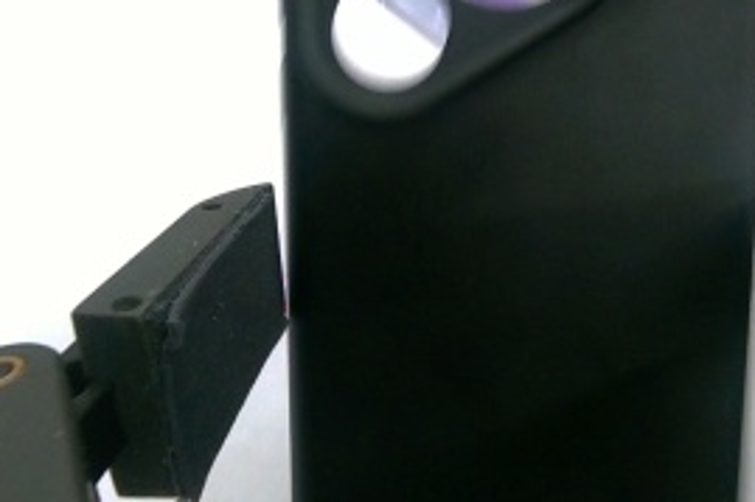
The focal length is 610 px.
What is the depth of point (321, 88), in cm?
9.1
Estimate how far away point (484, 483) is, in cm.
8.8
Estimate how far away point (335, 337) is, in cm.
9.8
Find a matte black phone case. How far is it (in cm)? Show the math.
Location: (523, 194)
Endpoints: (287, 210), (753, 210)
Size in the image = 753 - 287 = 466 px
True size ≈ 6.9 cm
Distance from the camera = focal length * true size / size in the image = 610 * 6.9 / 466 = 9.0 cm
